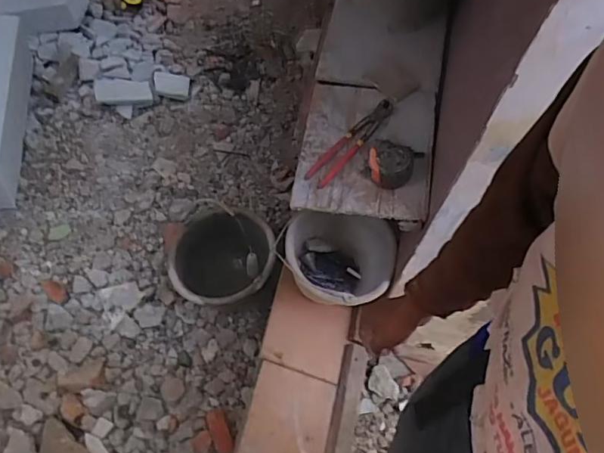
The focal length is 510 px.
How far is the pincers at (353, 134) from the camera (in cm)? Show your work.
Edge pixels: (392, 102), (317, 184)
True size ≈ 20.7 cm
Size in pixels = √((392 − 317)² + (184 − 102)²) = 111 px
Depth = focal length × true size ÷ size in pixels = 510 × 20.7 ÷ 111 = 95.1 cm
